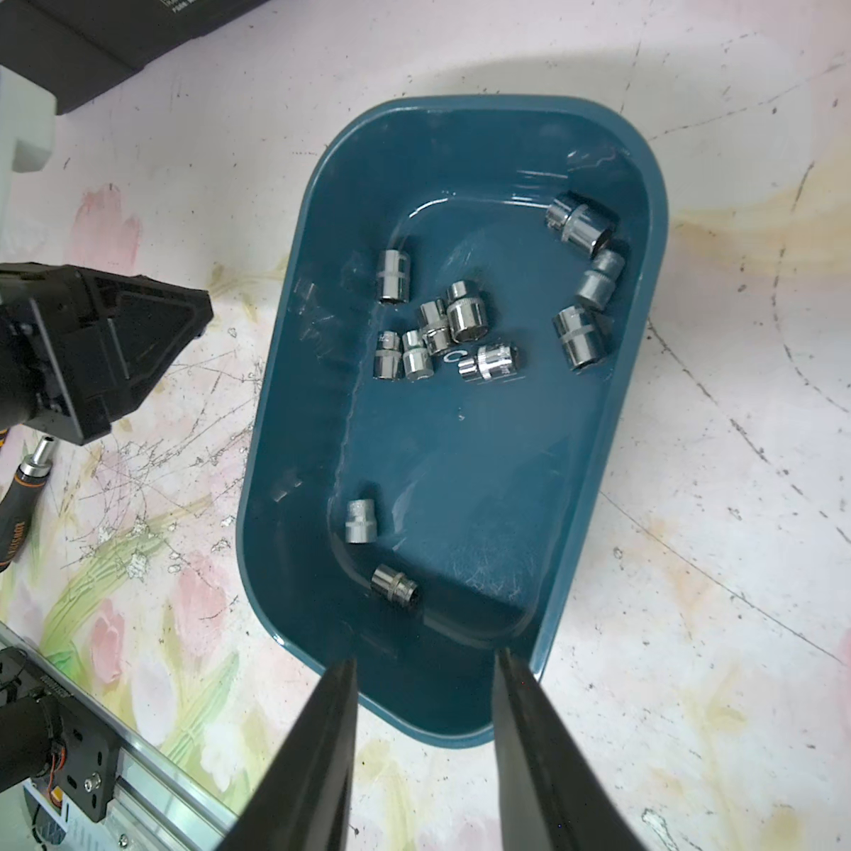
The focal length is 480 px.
The fingertips would draw even with the storage box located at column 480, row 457 after a forward move of 0.159 m.
In this image, the storage box sits on the gripper's right.
